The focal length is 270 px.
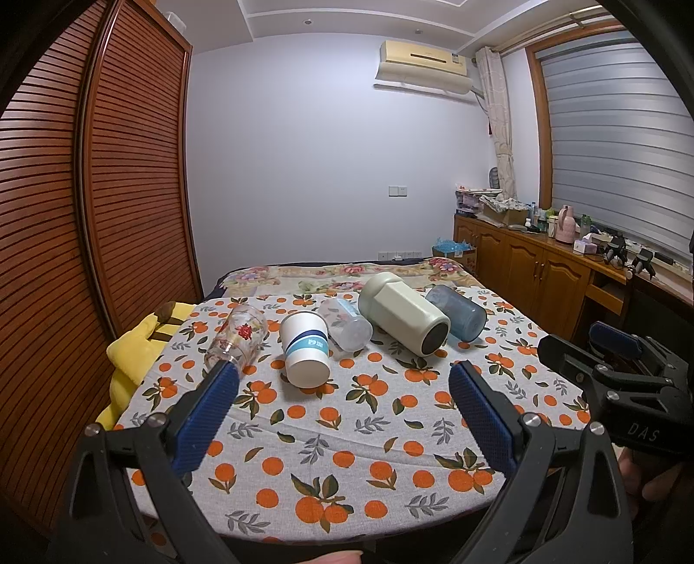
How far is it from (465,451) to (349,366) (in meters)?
0.190

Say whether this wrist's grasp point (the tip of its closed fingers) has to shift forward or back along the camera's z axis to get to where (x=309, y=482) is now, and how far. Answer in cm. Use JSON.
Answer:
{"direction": "forward", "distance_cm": 6.0}

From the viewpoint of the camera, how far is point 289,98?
1.819 meters

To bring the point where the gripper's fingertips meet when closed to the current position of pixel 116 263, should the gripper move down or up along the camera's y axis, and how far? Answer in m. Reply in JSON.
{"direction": "up", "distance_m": 0.113}

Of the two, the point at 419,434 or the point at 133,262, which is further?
the point at 133,262

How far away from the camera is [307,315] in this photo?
351 millimetres

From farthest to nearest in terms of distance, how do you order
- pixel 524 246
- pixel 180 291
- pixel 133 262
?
pixel 524 246, pixel 180 291, pixel 133 262

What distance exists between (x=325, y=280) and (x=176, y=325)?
2.867 ft

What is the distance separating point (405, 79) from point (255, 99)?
1319mm

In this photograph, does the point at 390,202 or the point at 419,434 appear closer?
the point at 419,434

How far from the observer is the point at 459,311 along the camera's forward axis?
39.1 cm

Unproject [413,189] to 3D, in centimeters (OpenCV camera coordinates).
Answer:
(62.2, -90.5, 226.9)

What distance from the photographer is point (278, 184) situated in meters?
2.102

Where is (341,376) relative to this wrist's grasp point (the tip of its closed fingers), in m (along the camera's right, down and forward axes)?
(-0.004, 0.080, 0.204)

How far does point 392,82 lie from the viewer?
1.852 metres

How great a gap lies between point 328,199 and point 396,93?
3.957ft

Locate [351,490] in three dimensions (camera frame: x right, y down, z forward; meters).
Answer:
(0.006, 0.176, 0.184)

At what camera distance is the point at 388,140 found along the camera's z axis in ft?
6.805

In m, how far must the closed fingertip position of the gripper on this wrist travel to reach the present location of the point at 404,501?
0.161

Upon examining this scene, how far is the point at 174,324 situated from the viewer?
604mm

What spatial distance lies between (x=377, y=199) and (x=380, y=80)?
1.154 meters

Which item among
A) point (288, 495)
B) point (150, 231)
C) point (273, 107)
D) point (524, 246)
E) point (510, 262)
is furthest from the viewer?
point (273, 107)

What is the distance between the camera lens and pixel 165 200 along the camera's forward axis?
0.950 metres

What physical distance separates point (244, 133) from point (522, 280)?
2.449m

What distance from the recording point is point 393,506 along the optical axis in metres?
0.166

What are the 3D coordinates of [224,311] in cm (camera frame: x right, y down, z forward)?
(-24.4, 4.6, 49.9)
